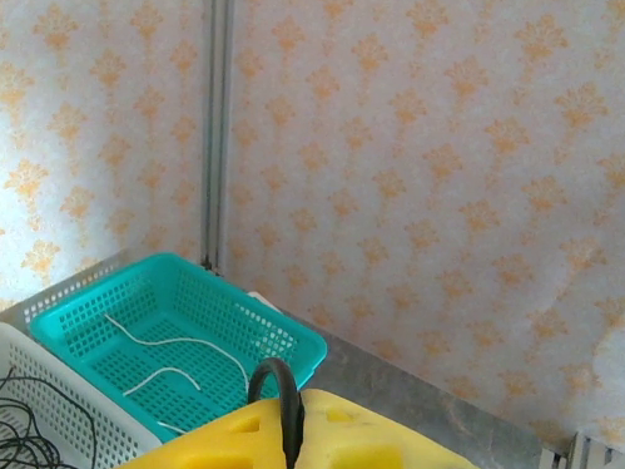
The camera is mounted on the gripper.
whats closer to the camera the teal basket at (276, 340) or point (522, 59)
The closer one is point (522, 59).
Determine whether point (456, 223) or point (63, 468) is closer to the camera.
Pretty sure it's point (63, 468).
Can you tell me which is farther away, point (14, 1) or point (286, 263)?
Point (286, 263), I'd say.
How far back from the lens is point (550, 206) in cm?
Looks like 66.5 centimeters.
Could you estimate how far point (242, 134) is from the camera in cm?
Around 88.7 centimeters.
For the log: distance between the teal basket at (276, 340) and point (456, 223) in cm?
Best guess: 32.4 centimeters.
